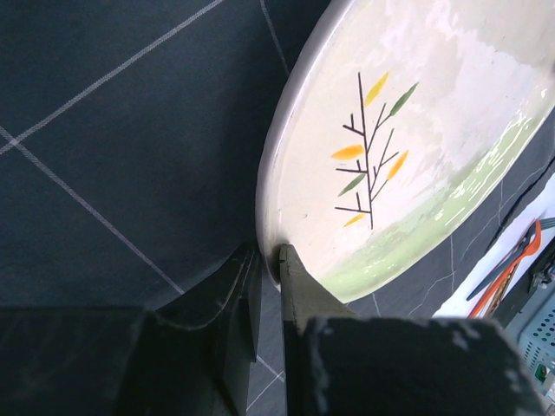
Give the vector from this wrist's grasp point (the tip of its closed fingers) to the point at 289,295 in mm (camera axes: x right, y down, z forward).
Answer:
(7, 5, -63)

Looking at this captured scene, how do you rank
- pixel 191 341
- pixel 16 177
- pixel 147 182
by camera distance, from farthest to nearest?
pixel 147 182, pixel 16 177, pixel 191 341

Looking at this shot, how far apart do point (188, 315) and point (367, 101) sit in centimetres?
10.4

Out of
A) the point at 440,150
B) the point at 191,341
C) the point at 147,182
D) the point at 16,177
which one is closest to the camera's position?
the point at 191,341

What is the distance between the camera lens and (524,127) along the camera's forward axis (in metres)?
0.221

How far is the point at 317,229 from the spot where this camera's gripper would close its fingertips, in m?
0.025

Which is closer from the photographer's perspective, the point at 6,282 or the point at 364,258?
the point at 6,282

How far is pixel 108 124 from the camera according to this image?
3.85 inches

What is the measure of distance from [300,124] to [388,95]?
4.5 centimetres

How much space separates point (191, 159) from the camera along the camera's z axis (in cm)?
11.7

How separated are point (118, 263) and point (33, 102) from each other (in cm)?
5.6

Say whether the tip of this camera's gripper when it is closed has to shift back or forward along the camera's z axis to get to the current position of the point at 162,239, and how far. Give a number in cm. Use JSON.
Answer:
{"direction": "back", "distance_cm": 2.6}

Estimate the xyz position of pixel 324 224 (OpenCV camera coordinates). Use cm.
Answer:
(2.0, 0.6, 16.0)

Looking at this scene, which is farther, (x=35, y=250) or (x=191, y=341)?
(x=35, y=250)

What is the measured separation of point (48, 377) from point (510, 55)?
0.720 ft

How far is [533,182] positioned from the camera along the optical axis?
0.358 metres

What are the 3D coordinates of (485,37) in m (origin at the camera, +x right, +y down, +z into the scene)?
(0.092, -0.079, 0.152)

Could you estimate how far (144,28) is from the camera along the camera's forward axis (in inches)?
3.68

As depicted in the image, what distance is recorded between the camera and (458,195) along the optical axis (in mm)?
229

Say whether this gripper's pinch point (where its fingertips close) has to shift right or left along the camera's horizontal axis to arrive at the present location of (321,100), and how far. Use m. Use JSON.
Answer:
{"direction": "right", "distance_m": 0.018}

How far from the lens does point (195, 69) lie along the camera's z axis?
0.106 m

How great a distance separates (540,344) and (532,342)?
19 millimetres

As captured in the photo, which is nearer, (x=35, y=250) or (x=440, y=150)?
(x=35, y=250)

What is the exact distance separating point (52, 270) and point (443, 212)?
0.222 meters

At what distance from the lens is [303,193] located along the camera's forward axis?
0.453ft

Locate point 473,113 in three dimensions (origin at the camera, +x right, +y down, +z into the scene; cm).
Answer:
(10.6, -5.4, 18.5)

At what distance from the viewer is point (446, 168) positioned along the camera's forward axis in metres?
0.202
